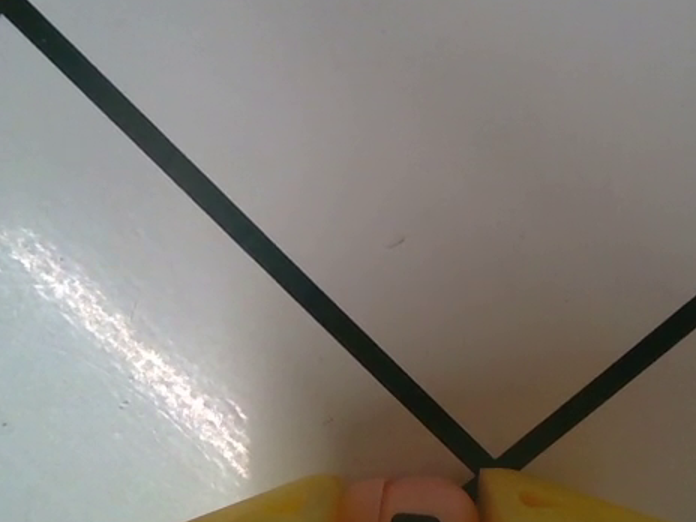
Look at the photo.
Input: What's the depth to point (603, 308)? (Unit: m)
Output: About 0.08 m
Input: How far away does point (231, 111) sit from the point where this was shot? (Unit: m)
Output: About 0.08 m
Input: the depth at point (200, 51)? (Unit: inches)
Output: About 3 in
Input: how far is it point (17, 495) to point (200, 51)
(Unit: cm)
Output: About 8 cm
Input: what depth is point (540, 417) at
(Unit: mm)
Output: About 88 mm
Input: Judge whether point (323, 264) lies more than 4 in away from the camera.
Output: No
